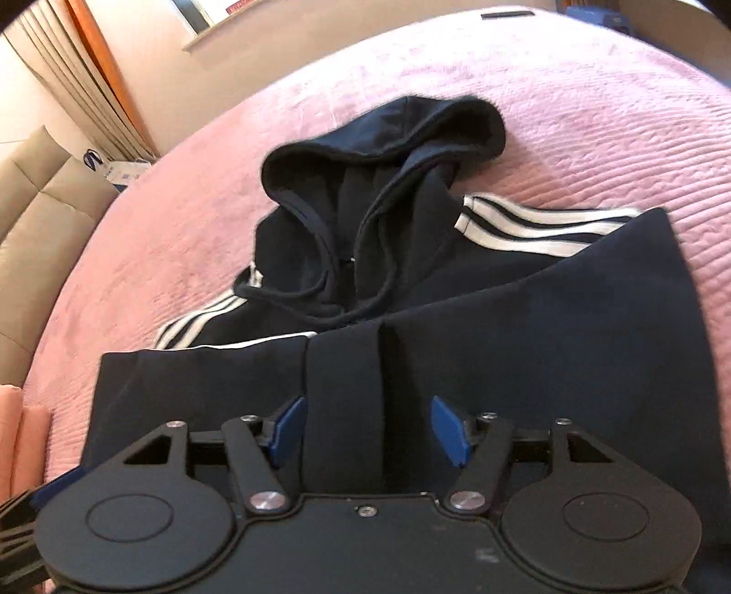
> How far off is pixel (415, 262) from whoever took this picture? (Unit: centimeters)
23 centimeters
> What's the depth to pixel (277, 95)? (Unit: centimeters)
76 centimeters
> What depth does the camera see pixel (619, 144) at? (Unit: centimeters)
24 centimeters
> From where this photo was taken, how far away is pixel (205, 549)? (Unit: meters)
0.04 meters
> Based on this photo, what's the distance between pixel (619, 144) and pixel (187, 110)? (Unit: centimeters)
200 centimeters
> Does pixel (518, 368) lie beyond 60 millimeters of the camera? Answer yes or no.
yes
